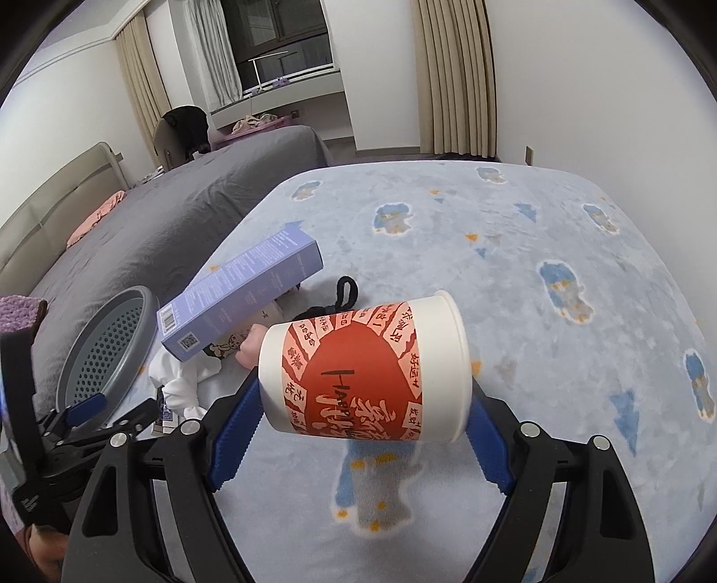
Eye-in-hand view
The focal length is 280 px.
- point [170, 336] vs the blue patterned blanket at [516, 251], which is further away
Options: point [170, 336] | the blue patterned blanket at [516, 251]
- the blue patterned blanket at [516, 251]
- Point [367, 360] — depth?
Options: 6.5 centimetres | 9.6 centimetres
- 9.6 centimetres
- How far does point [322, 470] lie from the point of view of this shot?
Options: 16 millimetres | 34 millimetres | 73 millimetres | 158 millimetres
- 158 millimetres
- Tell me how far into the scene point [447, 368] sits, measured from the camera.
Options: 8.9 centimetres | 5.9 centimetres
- 8.9 centimetres
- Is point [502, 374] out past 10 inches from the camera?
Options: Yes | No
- No
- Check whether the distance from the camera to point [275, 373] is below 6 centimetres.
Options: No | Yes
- No
